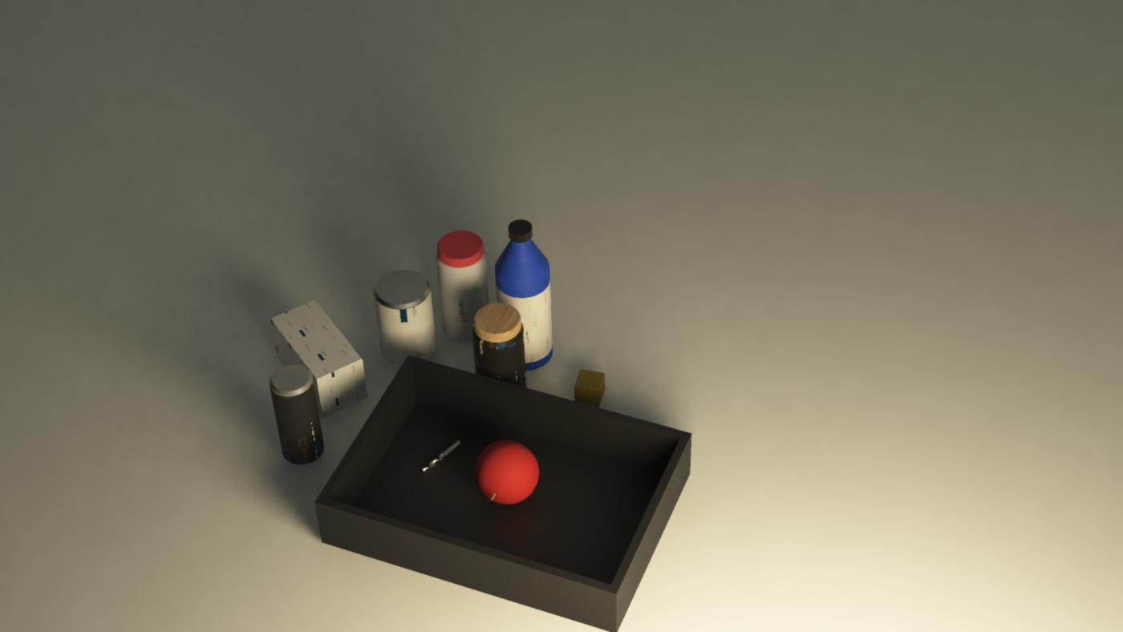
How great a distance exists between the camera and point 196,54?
297.7 centimetres

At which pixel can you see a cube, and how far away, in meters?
(589, 387), 2.389 meters

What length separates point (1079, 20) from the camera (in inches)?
117.74

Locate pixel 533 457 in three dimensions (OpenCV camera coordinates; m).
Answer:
(-0.034, 0.171, 2.265)

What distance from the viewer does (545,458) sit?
234.4 cm

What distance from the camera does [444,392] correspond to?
93.84 inches

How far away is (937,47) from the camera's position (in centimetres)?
294.7

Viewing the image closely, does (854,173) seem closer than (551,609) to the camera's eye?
No

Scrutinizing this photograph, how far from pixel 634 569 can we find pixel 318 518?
15.11 inches

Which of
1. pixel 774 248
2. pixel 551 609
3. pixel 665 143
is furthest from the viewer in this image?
pixel 665 143

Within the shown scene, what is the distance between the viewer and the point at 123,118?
9.396 ft

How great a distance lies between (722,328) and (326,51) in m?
0.871

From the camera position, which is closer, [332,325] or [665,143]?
[332,325]

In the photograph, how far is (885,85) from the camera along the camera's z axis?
113.40 inches

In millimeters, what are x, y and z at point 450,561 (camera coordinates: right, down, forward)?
(-130, 287, 2182)

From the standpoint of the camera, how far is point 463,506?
2.290 meters

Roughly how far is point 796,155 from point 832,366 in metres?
0.435

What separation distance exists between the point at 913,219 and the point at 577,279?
491mm
